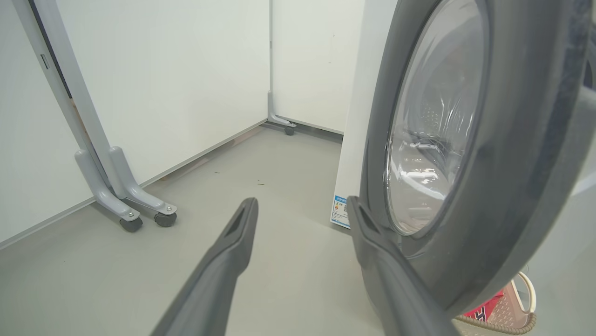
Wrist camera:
**Question:** how far away is the wheeled stand at (121, 186) from the camera in this shot
Reply in plain English.
**Answer:** Somewhere near 64.8 centimeters.

**Question:** The surface at (290, 63) or the surface at (301, 281), which one's closer? Reply in plain English.
**Answer:** The surface at (301, 281) is in front.

**Question:** So is the surface at (118, 86) further from the camera than 100 centimeters, would you say? True or false?
**Answer:** False.

